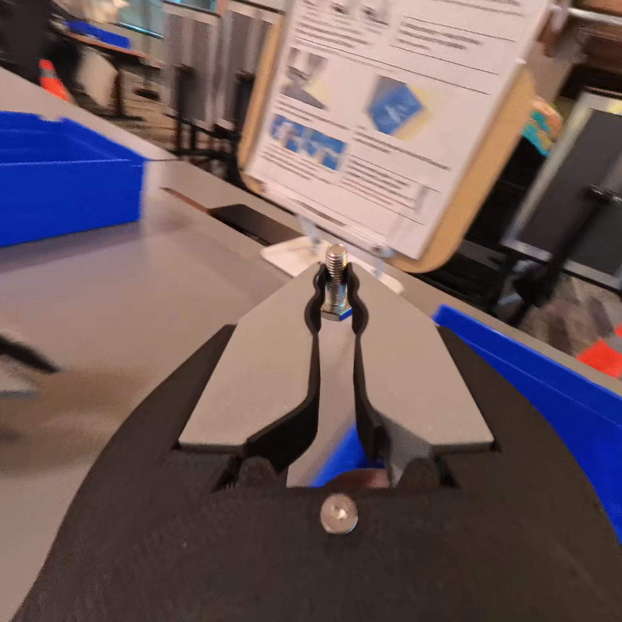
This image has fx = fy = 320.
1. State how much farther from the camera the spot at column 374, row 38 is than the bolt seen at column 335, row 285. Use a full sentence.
Taking the bolt seen at column 335, row 285 as the reference, the spot at column 374, row 38 is farther away by 20 cm.
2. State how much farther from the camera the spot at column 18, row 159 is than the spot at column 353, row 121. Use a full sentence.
Taking the spot at column 353, row 121 as the reference, the spot at column 18, row 159 is farther away by 16 cm.
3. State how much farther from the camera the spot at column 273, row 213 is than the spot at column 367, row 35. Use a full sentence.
Taking the spot at column 367, row 35 as the reference, the spot at column 273, row 213 is farther away by 38 cm.
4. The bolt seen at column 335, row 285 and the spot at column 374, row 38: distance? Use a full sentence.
The distance from the bolt seen at column 335, row 285 to the spot at column 374, row 38 is 36 cm.
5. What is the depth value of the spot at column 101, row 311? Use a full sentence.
Looking through the camera, the spot at column 101, row 311 is about 37 cm away.
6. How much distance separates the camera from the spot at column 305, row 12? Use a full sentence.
The spot at column 305, row 12 sits 37 cm from the camera.
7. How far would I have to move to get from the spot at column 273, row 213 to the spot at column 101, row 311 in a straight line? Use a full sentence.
The direct distance between the spot at column 273, row 213 and the spot at column 101, row 311 works out to 44 cm.
